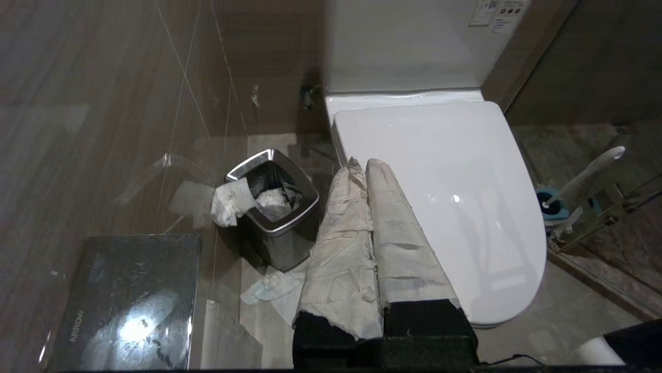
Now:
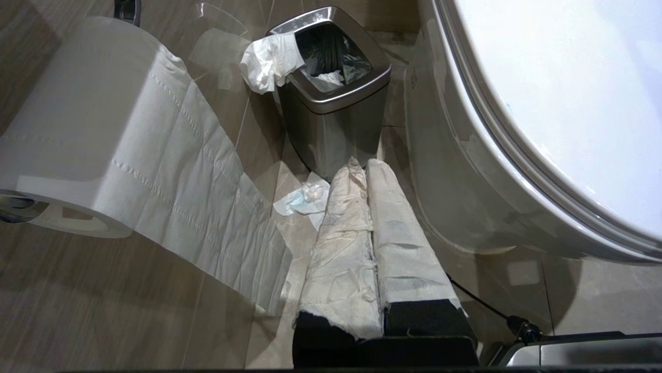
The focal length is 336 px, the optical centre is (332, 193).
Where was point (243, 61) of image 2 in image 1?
[212, 211]
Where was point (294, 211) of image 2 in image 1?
[258, 300]
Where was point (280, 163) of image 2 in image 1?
[242, 259]
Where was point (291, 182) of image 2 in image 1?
[253, 275]
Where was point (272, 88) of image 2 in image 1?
[234, 222]
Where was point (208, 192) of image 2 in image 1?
[223, 350]
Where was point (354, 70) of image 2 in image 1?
[292, 193]
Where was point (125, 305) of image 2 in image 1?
out of view
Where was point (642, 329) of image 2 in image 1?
[516, 348]
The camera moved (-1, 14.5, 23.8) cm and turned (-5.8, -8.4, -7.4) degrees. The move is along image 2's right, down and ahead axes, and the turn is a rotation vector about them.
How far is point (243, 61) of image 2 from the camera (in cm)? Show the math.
Same point in image 1: (212, 211)
Lens distortion: small
Corrected for the turn = (212, 211) rotated by (5.8, 8.4, 7.4) degrees = (266, 165)
Parallax in y = 165 - 61 = 104 px
Pixels from centre = 165 - 193 = -28 px
Depth = (focal length × move down - pixels from centre × move ahead) / parallax = (336 × 14.5 - (-28) × 23.8) / 104 = (4872 - (-666.4)) / 104 = 5538.4 / 104 = 53.3 cm
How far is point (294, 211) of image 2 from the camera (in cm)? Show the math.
Same point in image 1: (258, 300)
Lens distortion: small
Corrected for the turn = (258, 300) rotated by (5.8, 8.4, 7.4) degrees = (299, 255)
Parallax in y = 255 - 211 = 44 px
Pixels from centre = 255 - 193 = 62 px
Depth = (focal length × move down - pixels from centre × move ahead) / parallax = (336 × 14.5 - 62 × 23.8) / 44 = (4872 - 1475.6) / 44 = 3396.4 / 44 = 77.2 cm
